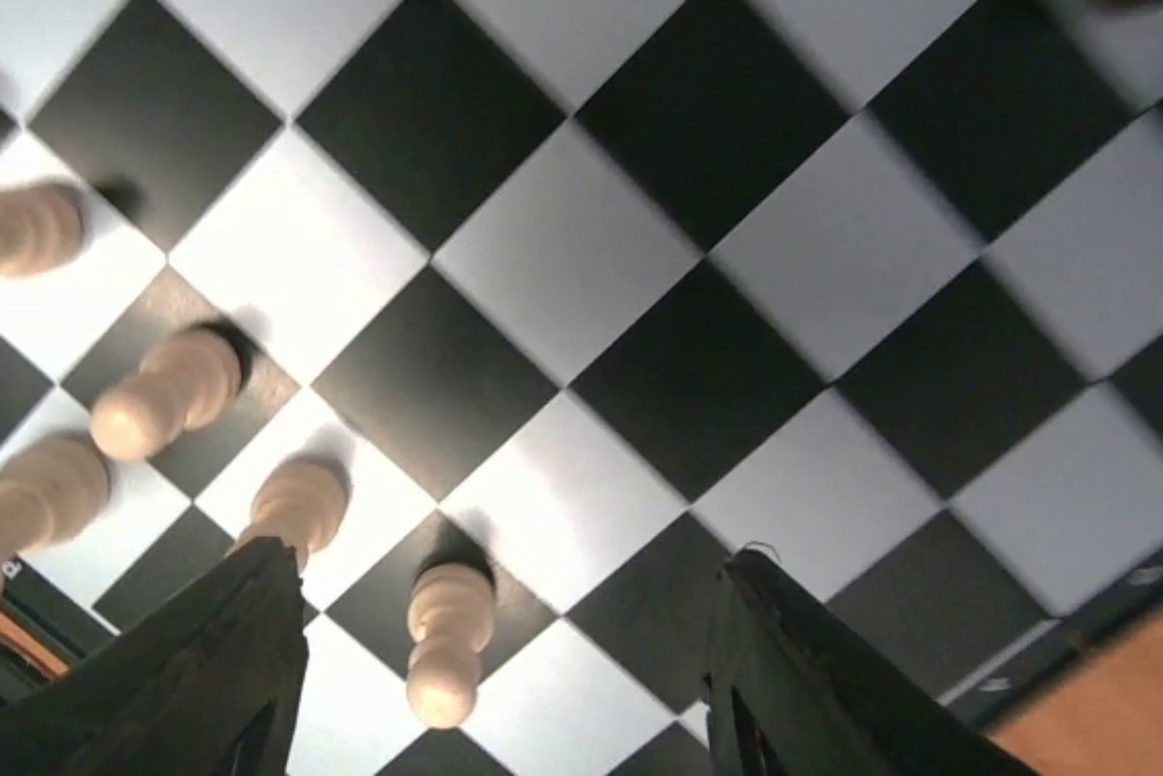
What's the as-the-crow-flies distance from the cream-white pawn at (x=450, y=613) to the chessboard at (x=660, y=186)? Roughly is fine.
8 cm
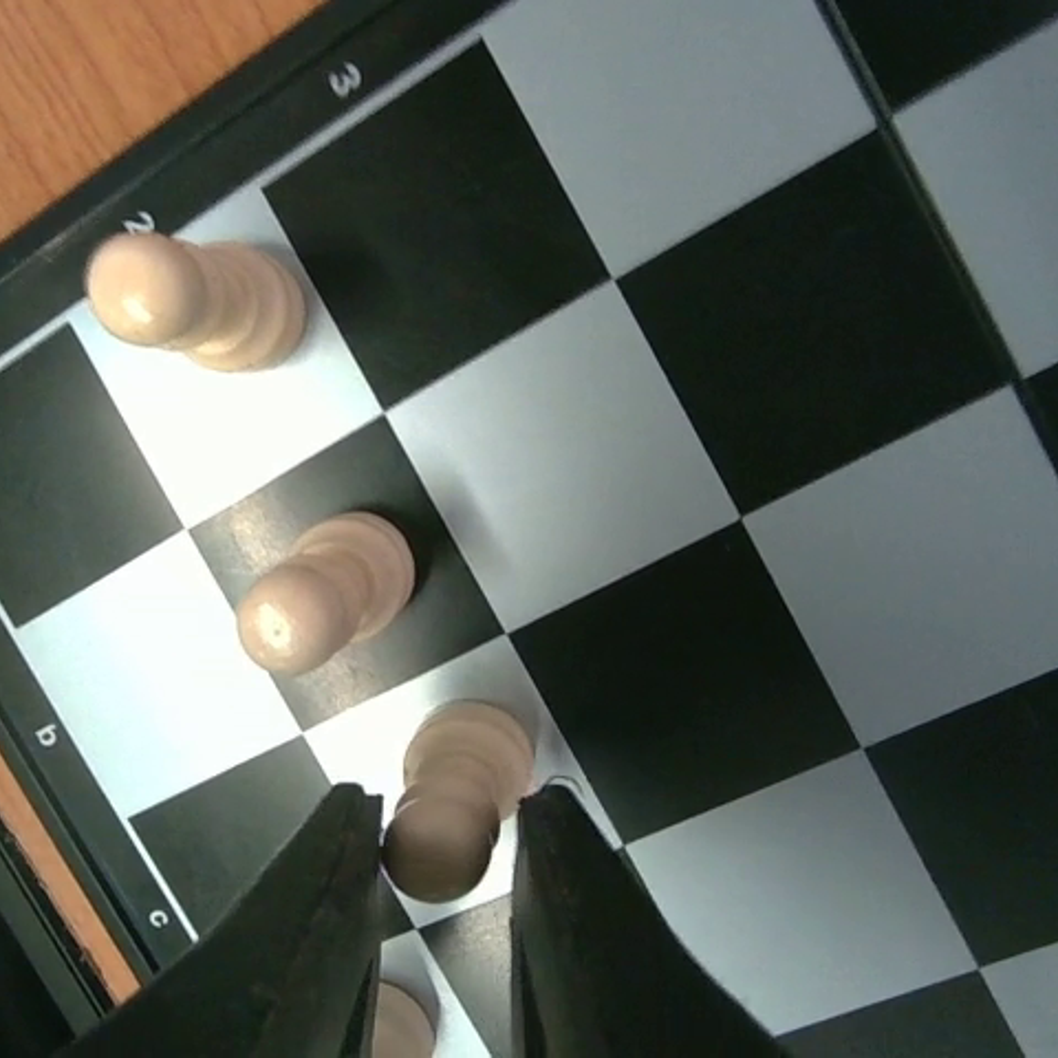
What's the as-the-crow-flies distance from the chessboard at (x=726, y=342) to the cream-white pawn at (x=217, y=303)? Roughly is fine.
6 cm
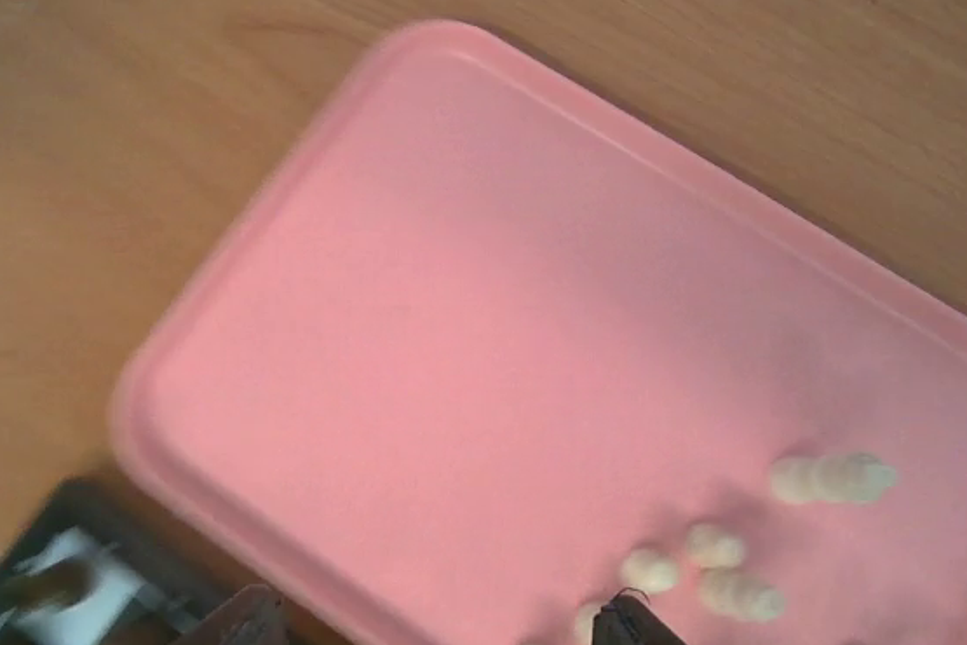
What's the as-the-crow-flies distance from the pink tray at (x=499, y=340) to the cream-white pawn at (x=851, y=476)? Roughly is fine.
13 cm
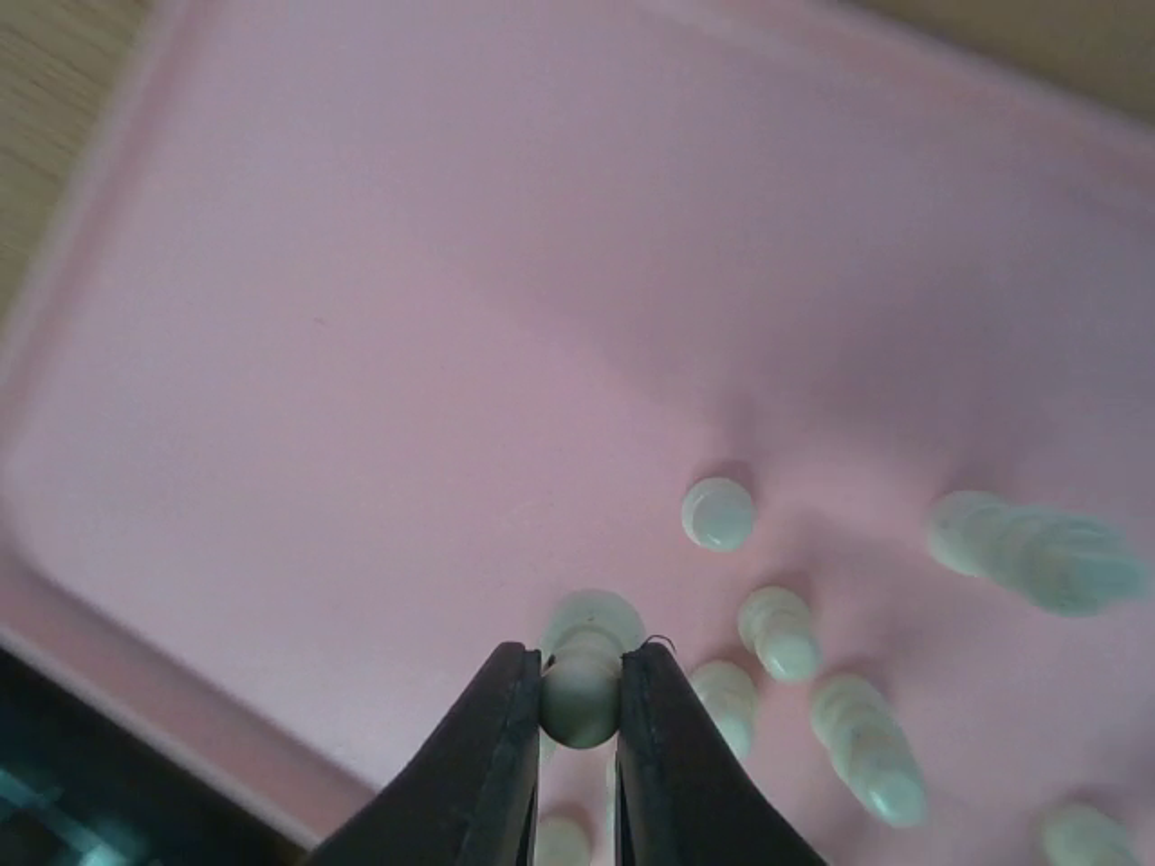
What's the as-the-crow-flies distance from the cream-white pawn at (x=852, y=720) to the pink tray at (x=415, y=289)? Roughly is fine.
14 cm
